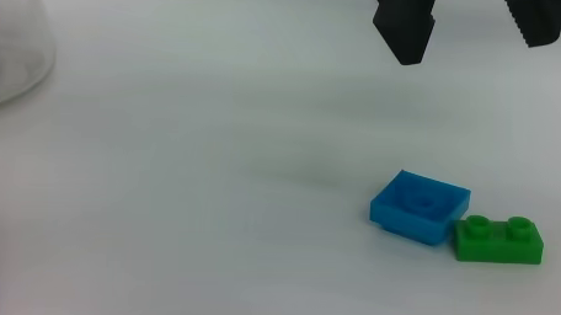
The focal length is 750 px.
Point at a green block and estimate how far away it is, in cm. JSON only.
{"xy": [497, 241], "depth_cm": 29.0}
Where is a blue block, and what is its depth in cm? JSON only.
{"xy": [420, 203], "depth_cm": 31.1}
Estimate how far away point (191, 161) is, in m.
0.371
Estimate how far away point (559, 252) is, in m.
0.298
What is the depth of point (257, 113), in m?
0.418
